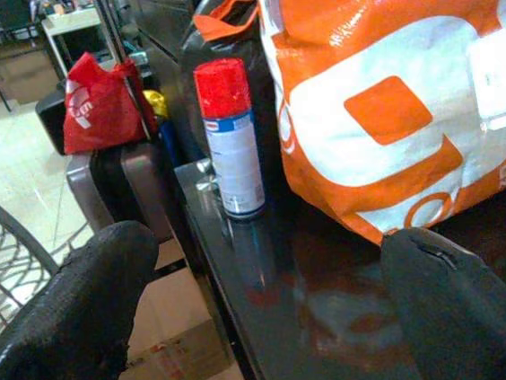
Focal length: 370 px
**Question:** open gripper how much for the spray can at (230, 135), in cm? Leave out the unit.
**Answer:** 5.9

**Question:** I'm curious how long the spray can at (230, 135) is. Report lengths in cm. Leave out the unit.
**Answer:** 20.1

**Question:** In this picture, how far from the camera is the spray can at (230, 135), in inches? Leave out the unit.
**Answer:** 17.0

